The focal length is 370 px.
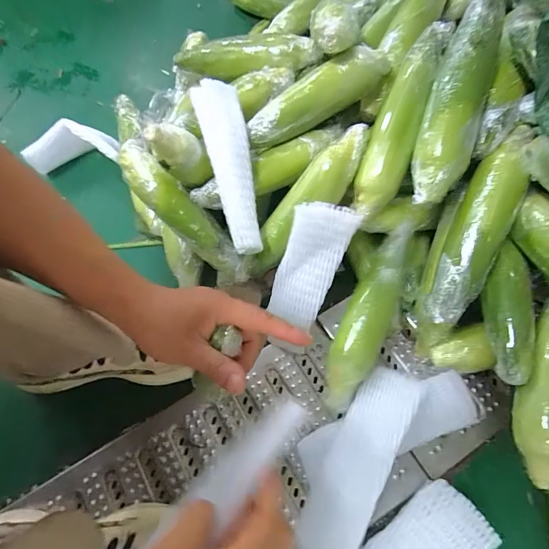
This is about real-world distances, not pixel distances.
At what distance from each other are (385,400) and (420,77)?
0.371m

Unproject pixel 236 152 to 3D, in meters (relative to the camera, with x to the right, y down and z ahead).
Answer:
(-0.047, -0.151, 0.456)

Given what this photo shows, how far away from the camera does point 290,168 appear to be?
0.483 meters

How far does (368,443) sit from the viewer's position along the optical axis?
15.93 inches

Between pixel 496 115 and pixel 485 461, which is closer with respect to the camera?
pixel 496 115

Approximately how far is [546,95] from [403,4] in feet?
0.902

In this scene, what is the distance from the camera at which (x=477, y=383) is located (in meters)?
0.483

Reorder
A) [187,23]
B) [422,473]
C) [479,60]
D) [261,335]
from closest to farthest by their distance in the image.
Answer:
1. [261,335]
2. [479,60]
3. [422,473]
4. [187,23]

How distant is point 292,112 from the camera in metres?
0.459

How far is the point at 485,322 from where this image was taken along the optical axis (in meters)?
0.448

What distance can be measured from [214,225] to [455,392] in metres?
0.367

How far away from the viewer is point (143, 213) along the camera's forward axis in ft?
1.921

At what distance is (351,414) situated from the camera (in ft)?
1.445

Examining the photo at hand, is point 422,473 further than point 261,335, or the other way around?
point 422,473

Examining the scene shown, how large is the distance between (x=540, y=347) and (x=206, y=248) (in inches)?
16.47

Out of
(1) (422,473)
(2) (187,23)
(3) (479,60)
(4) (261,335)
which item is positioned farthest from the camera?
(2) (187,23)

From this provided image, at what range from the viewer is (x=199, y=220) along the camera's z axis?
1.644 ft

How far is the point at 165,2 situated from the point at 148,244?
2.283ft

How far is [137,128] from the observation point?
61.1 centimetres

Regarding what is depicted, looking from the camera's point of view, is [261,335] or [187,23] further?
[187,23]

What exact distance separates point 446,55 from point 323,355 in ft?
1.274

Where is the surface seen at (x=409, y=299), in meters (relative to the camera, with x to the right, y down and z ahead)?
(0.180, 0.033, 0.494)

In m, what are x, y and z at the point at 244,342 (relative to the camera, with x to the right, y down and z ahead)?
(-0.027, 0.060, 0.329)
